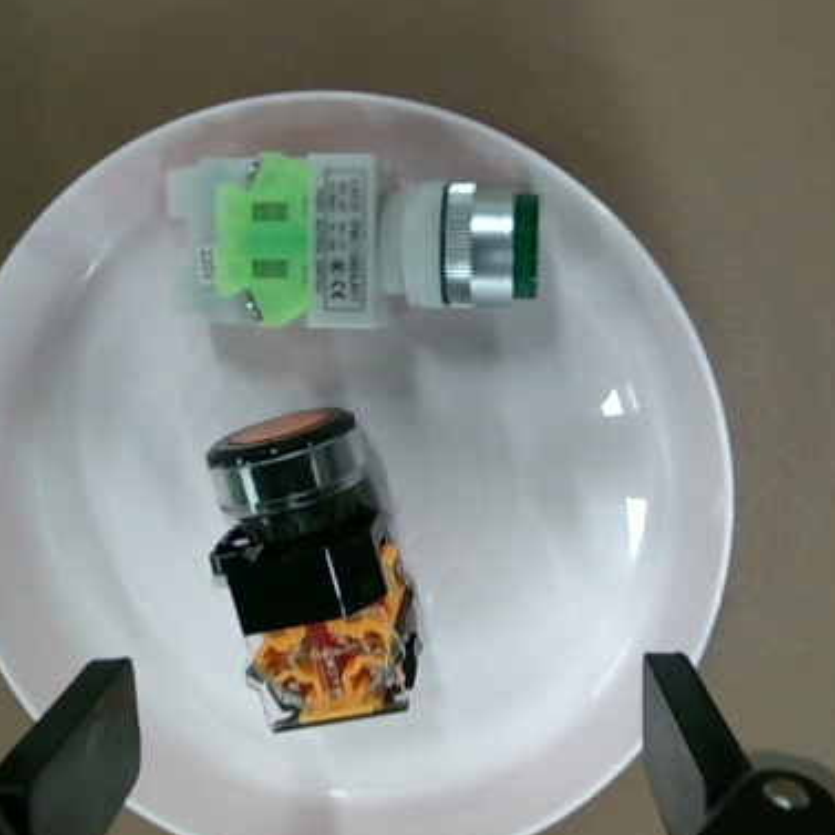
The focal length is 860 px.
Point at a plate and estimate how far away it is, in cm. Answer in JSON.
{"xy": [545, 433], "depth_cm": 20.6}
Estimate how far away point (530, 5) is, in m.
0.199
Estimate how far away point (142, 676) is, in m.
0.223
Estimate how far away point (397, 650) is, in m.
0.195
